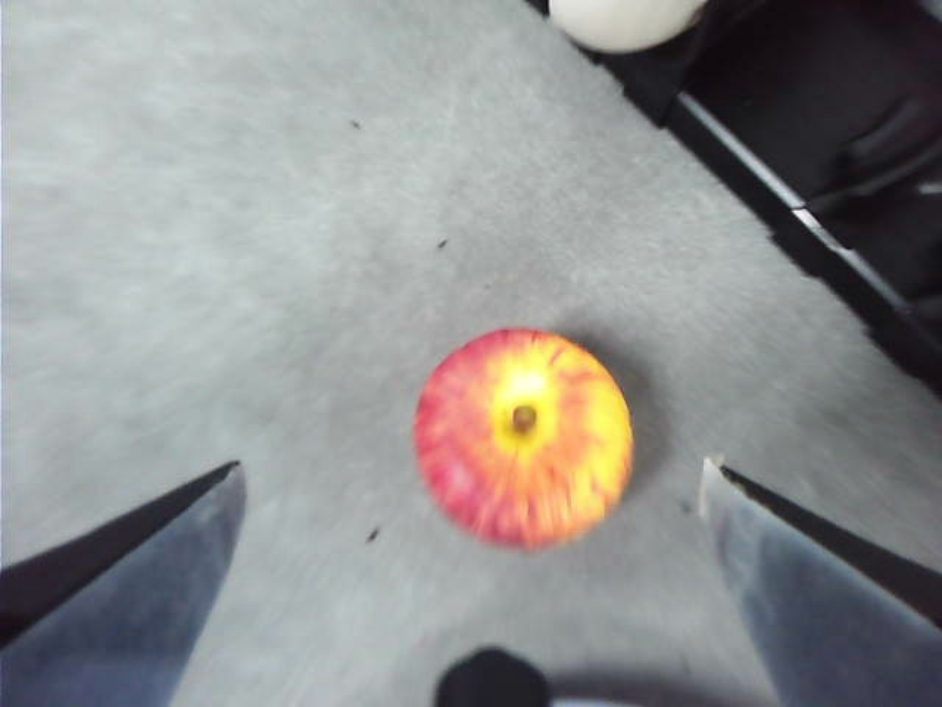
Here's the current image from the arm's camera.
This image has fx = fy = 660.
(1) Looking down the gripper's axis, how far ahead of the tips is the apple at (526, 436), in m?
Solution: 0.063 metres
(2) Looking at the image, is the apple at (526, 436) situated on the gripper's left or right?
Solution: right
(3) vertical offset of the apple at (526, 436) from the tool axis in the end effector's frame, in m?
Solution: 0.024 metres down
